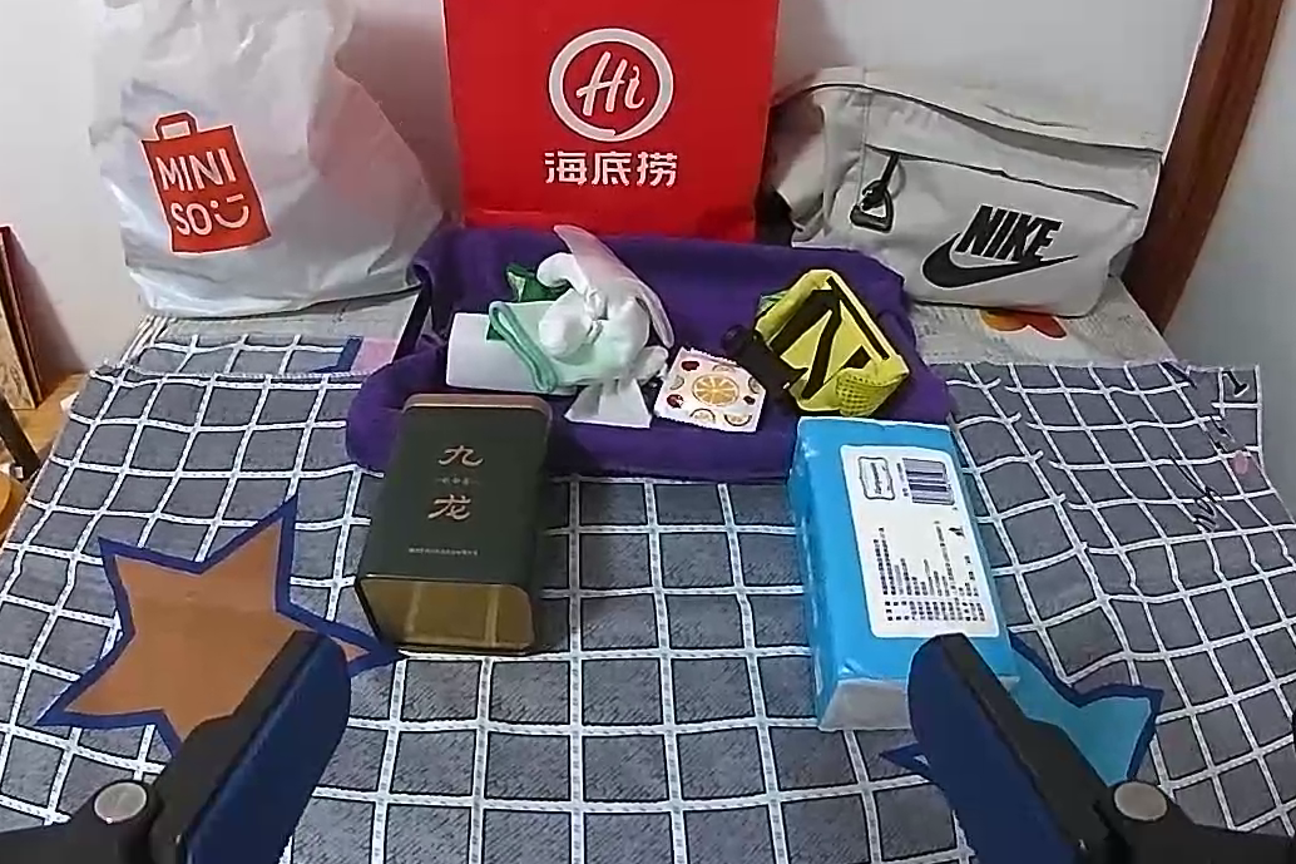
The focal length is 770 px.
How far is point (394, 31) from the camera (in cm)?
55.7
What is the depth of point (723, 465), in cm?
43.1
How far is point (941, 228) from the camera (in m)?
0.547
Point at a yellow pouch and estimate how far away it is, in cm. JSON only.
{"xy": [825, 346], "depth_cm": 47.9}
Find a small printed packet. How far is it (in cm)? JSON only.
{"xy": [712, 393], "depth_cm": 48.2}
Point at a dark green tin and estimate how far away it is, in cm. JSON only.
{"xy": [461, 522], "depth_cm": 33.9}
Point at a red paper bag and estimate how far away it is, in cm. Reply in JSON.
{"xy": [612, 77], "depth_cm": 48.8}
